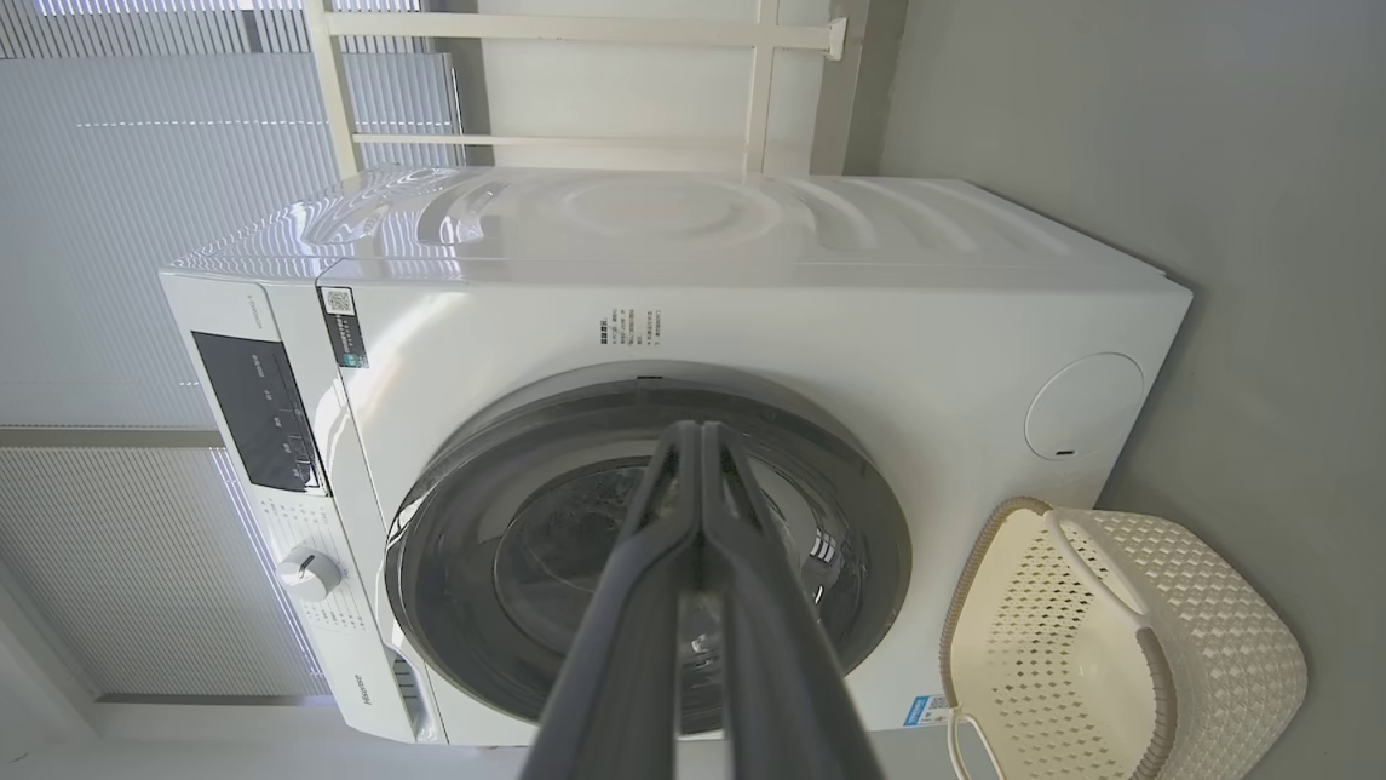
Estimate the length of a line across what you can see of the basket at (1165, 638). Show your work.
Physical span: about 27.6 cm
Edges: (941, 638), (1294, 638)
Apparent span = 1294 - 941 = 353 px
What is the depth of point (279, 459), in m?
0.483
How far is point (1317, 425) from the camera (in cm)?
36.4
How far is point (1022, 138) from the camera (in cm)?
65.8
